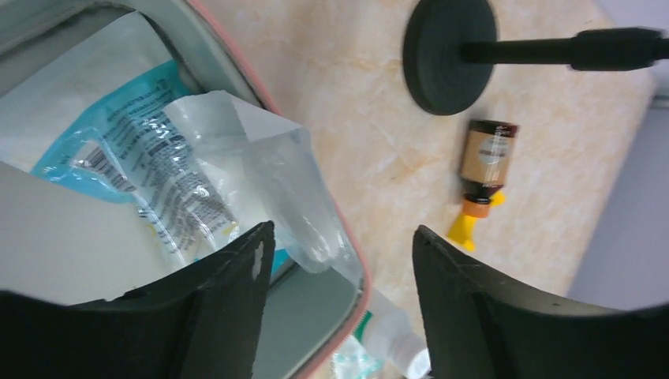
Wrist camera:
The point at 325,75 lies at roughly 9.9 inches from the camera.
The camera depth at the point at 632,214 is 25.5 inches.
The estimated distance from the point at 446,164 to the point at 632,214 is 21.4 inches.
Of the point at 285,39 and the point at 446,164, the lower depth value goes to the point at 285,39.
The depth of the point at 258,251 is 4.9 inches.
Of the two, the point at 203,51 and the point at 580,214, the farther is the point at 580,214.
